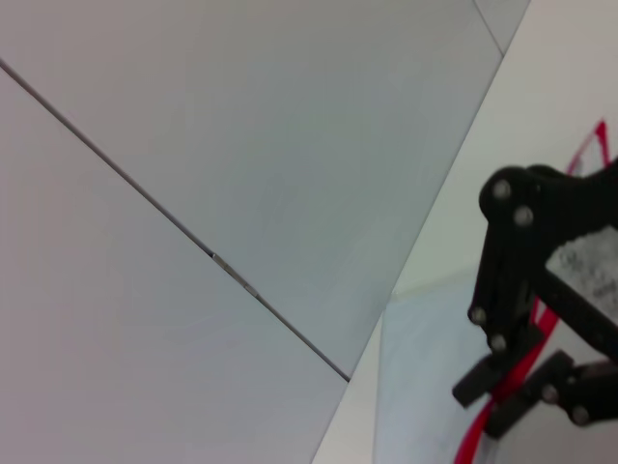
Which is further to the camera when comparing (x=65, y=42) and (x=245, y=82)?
(x=245, y=82)

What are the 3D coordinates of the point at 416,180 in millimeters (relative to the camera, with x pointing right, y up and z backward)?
(107, 51, -553)

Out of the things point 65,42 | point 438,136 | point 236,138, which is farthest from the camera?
point 438,136

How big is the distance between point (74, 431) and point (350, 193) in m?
0.271

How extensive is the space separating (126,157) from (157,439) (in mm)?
173

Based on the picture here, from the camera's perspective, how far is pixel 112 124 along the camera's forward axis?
346 millimetres

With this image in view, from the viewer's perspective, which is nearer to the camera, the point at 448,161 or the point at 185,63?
the point at 185,63

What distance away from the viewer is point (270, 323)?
427 mm

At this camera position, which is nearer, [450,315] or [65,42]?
[65,42]

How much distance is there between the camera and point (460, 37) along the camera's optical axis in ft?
1.985

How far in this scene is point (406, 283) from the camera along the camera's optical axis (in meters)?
0.517

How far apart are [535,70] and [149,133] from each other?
0.438m

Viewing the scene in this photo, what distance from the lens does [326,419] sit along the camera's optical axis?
1.514 feet

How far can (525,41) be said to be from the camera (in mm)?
663

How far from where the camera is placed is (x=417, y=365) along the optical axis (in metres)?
0.456

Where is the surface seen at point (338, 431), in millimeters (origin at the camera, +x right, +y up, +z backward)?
(28, -151, -453)

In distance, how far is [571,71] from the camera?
0.585m

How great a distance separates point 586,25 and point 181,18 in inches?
17.57

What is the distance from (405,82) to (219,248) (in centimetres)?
25.5

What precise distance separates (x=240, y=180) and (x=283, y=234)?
5.4 cm

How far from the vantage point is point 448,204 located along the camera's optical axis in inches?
21.98

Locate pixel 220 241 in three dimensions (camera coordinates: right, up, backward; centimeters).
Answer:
(-5.5, -0.4, -39.8)

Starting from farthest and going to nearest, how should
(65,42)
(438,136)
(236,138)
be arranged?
(438,136), (236,138), (65,42)
